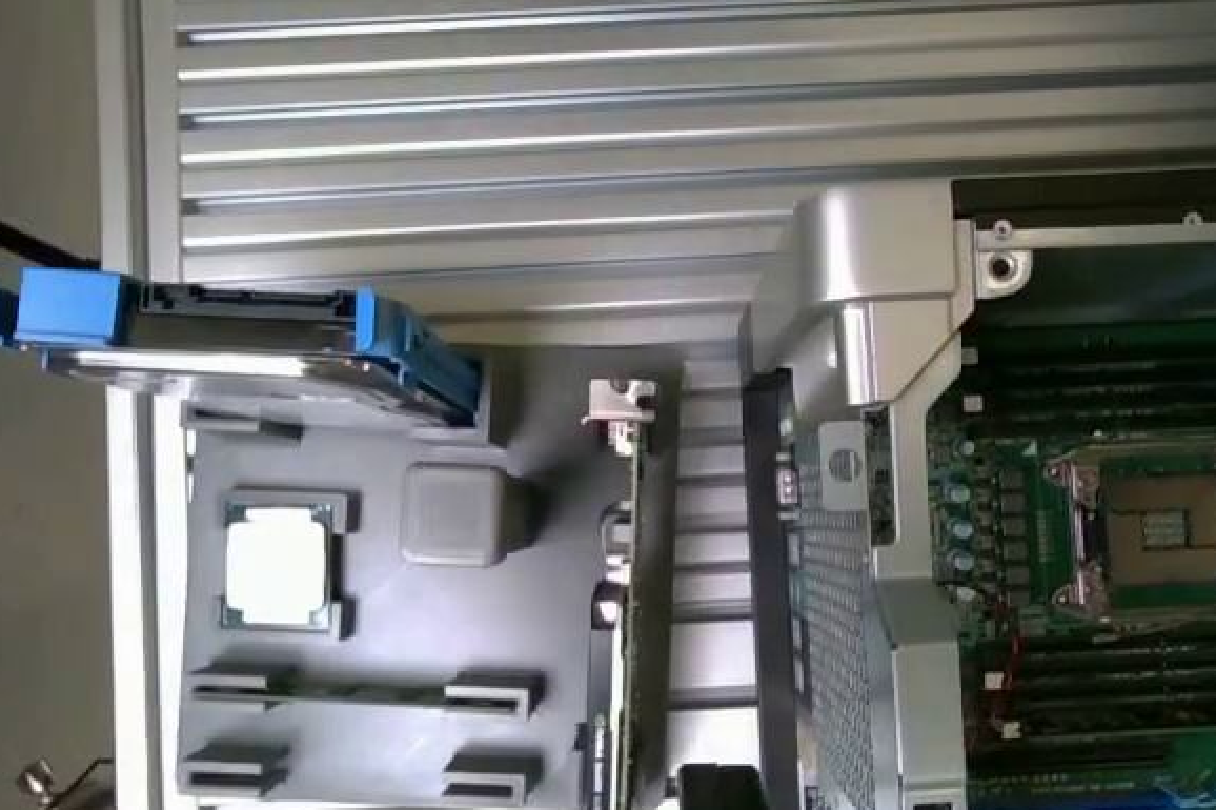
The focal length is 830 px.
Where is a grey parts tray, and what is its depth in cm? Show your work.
Position in the image: (444, 689)
Edges: (190, 564), (669, 582)
Span in the image = sqrt((669 - 190)^2 + (582 - 564)^2) = 479 px
True span ≈ 21.6 cm
Depth = focal length * true span / span in the image = 830 * 21.6 / 479 = 37.4 cm
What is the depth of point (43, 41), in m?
1.28
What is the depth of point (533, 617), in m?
0.37
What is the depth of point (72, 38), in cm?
128.3
